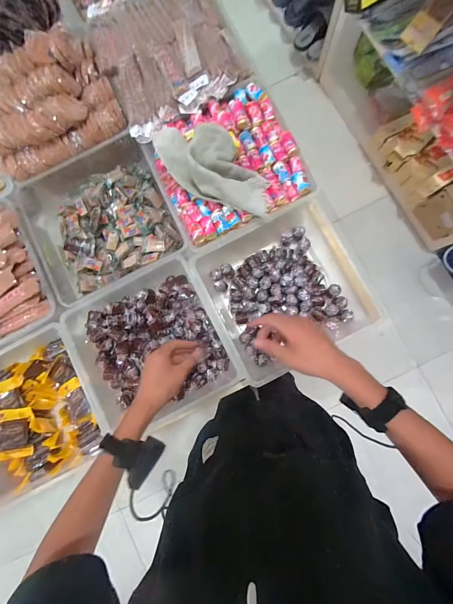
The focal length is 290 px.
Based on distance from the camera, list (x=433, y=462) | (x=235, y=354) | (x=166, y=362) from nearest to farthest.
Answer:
(x=433, y=462)
(x=166, y=362)
(x=235, y=354)

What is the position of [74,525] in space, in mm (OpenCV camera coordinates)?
(-183, 270, 351)

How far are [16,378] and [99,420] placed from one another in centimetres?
23.5

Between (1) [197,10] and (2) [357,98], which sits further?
(2) [357,98]

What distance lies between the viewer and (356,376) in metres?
0.38

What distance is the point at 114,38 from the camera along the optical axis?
588mm

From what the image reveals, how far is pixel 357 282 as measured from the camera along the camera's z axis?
127.8 cm

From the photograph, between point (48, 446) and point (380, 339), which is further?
point (380, 339)

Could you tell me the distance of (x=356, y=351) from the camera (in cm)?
128.8

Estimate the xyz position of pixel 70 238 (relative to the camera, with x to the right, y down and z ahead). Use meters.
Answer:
(-0.352, -0.145, 0.657)

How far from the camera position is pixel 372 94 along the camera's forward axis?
1170mm

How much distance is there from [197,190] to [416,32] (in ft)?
2.91

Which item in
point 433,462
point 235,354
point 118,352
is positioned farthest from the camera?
point 118,352

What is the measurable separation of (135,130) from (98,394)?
540mm

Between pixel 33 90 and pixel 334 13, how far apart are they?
3.536ft

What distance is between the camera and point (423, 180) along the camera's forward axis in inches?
41.92

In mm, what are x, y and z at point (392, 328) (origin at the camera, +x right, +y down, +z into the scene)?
(727, 117, 1274)

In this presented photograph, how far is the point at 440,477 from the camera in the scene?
318 mm

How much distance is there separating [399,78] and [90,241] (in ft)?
3.52

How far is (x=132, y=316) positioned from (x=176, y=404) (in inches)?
8.66

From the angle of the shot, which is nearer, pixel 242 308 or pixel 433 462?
pixel 433 462

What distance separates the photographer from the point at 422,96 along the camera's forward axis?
884mm

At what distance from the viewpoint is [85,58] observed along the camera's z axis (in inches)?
23.31
